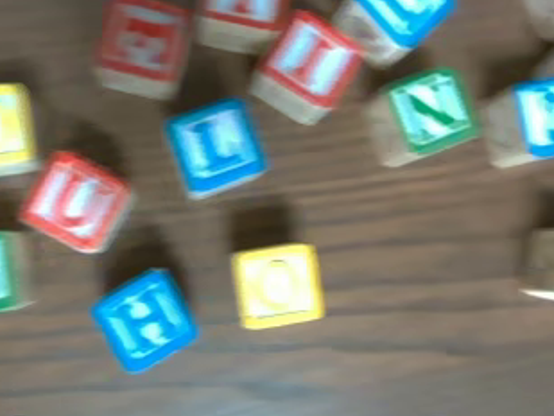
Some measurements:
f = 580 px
Question: Estimate how far from the lens the blue-topped cube at x=214, y=140 is. A rough figure will do. Spell it out.
Answer: Twenty-three centimetres.

Question: Width of the yellow cube at x=275, y=271 please. A rough figure will do. Spell it out.
Answer: Three centimetres.

Question: Confirm or deny: the blue-topped cube at x=214, y=140 is wider than 5 centimetres.
Answer: No.

Question: What distance is the yellow cube at x=275, y=271 from the camera at? A rough figure will do. Spell it out.
Answer: Twenty-three centimetres.

